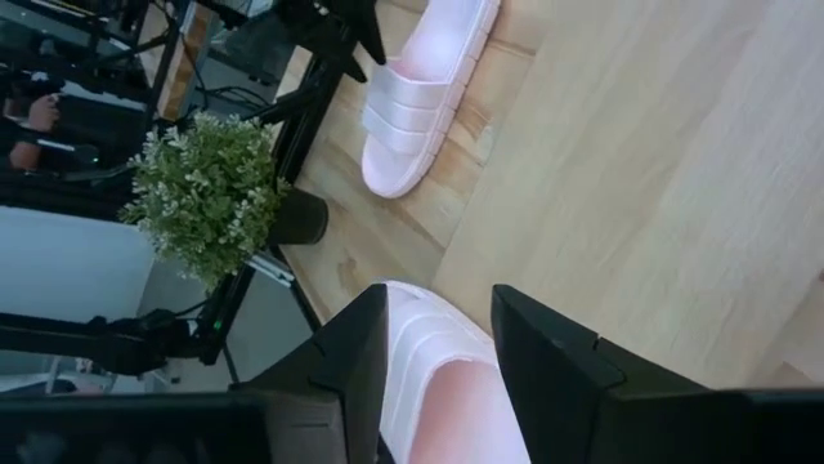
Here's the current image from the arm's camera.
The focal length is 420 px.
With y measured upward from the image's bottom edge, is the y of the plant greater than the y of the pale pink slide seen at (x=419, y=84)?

No

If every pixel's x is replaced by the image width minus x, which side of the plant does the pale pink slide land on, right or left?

Left

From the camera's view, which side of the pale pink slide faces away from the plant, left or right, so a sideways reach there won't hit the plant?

Right

